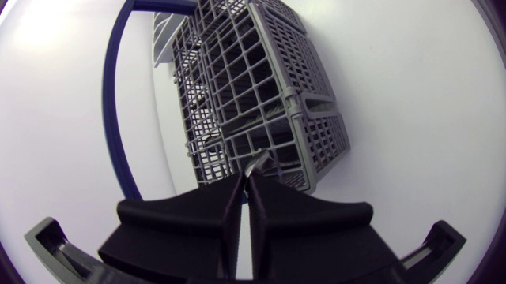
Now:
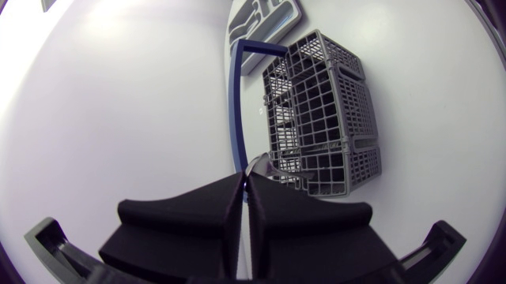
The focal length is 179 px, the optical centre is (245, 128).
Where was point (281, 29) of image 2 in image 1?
out of view
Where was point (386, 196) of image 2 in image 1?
[359, 180]
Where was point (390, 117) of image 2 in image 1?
[348, 75]
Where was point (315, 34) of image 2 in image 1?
out of view
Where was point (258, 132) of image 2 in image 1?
hidden
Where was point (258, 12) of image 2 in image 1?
out of view
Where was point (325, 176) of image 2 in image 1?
[264, 169]
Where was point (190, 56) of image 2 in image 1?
hidden
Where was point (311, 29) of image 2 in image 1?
out of view
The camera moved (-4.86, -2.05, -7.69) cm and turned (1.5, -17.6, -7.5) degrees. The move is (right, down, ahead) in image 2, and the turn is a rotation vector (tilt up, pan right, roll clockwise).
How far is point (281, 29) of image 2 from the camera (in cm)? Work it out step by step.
Same point in image 1: out of view, so can't triangulate
Estimated depth: about 39.8 cm
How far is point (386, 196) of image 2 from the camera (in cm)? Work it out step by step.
Same point in image 1: (359, 180)
Lens distortion: too large to triangulate
Estimated depth: about 20.5 cm
